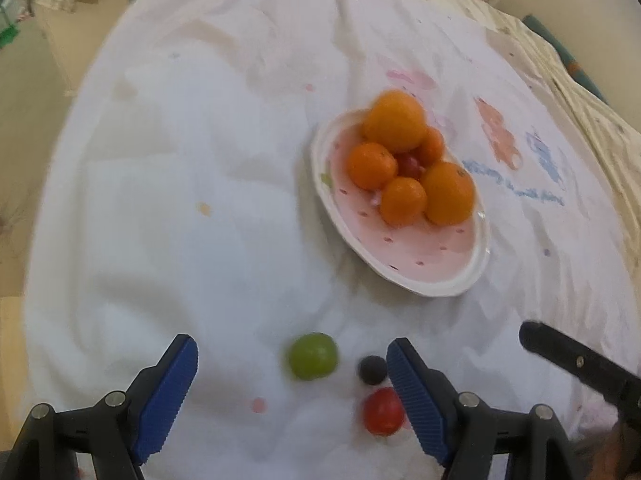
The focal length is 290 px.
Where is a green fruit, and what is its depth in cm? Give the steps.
Location: (312, 356)
Opposite edges: (289, 361), (337, 350)
Size in the image = sqrt((337 - 289)**2 + (361 - 350)**2) = 49 px
True size ~ 3.1 cm
Depth = focal length * true size / size in the image = 290 * 3.1 / 49 = 18.3 cm
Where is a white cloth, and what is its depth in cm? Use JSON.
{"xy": [183, 217], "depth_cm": 17.2}
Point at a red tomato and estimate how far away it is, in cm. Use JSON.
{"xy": [382, 406], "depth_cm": 17.3}
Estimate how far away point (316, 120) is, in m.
0.241
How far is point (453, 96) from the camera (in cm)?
32.6
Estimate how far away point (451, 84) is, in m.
0.334
